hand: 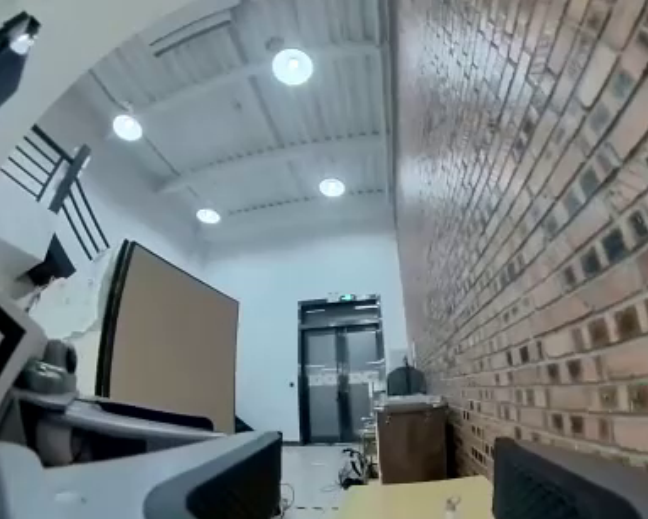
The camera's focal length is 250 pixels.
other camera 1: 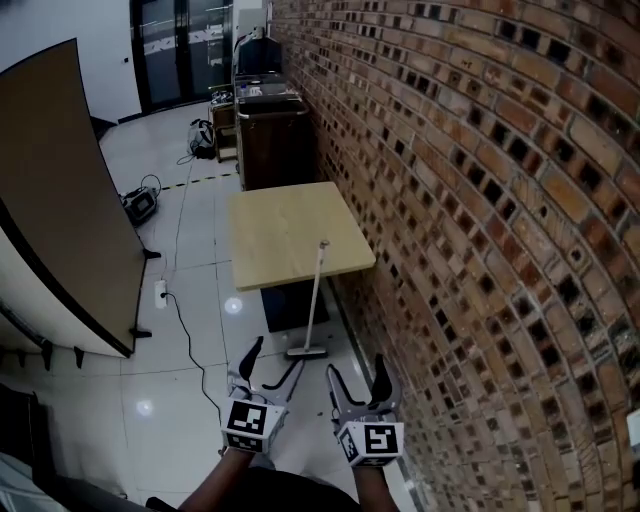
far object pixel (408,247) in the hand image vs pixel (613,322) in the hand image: pixel (408,247) in the hand image
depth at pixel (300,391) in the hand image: 509 centimetres
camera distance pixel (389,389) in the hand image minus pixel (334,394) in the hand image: -239 centimetres
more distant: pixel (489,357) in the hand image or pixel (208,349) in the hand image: pixel (208,349) in the hand image
